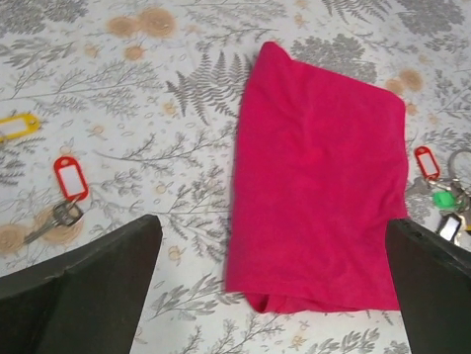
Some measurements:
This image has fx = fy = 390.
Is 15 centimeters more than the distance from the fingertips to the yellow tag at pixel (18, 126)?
no
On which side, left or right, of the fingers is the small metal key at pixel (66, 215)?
left
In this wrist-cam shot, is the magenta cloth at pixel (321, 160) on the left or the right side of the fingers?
right
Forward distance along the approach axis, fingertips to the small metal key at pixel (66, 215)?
about 12 centimeters
